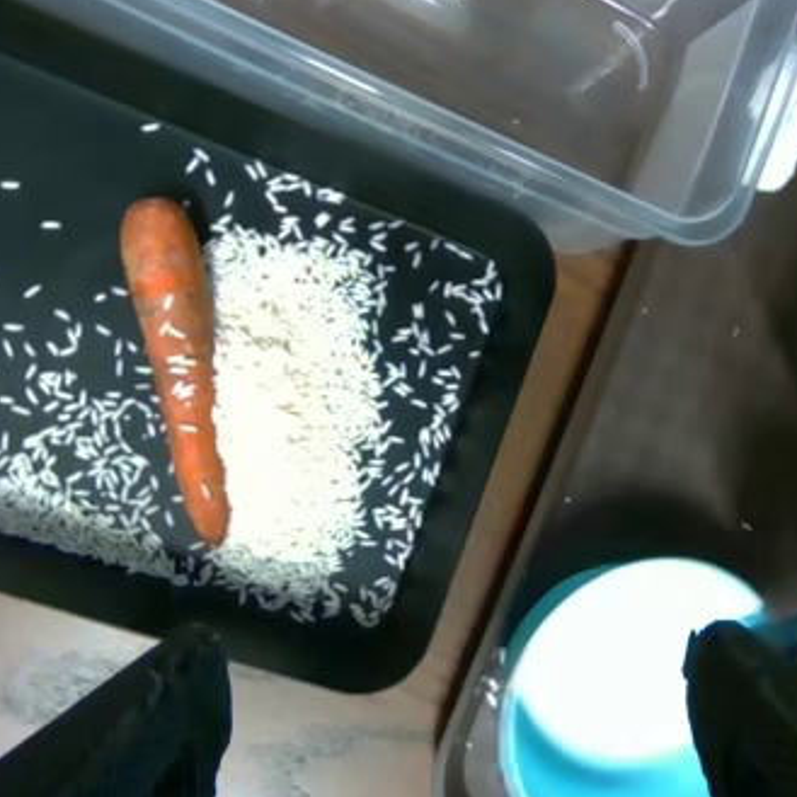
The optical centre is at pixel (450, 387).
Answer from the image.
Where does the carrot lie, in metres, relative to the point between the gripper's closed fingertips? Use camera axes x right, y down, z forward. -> [-0.101, -0.080, 0.184]
